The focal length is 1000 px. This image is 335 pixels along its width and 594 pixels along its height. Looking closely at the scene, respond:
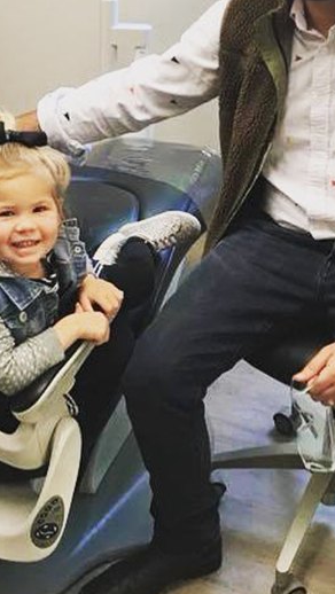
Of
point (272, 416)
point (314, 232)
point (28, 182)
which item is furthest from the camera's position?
point (272, 416)

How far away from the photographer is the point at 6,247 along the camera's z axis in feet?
4.44

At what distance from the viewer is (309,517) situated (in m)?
1.79

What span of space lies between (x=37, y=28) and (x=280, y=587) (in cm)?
178

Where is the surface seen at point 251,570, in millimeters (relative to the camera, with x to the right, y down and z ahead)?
(148, 481, 1790)

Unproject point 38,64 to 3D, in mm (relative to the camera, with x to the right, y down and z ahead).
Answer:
(-379, -683, 2886)

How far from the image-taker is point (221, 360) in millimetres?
1616

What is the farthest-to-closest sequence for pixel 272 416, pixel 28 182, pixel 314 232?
pixel 272 416 > pixel 314 232 > pixel 28 182

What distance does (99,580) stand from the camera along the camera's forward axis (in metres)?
1.68

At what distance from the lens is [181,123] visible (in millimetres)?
2764

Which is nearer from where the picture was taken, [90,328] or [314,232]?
[90,328]

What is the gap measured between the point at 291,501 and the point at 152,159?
78 cm

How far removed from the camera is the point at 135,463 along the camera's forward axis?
1991 mm

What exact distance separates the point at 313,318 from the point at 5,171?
60 cm

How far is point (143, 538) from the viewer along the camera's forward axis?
1820mm

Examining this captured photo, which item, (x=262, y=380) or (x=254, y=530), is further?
(x=262, y=380)

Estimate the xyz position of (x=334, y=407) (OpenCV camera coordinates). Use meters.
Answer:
(0.26, 0.17, 1.56)

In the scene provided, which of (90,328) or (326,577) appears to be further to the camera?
(326,577)

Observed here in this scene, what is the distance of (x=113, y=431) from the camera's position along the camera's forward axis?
186 cm

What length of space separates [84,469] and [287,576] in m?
0.39

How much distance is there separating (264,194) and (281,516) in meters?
0.62

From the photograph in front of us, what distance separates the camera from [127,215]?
1.91 meters

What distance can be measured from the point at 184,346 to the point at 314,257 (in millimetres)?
269
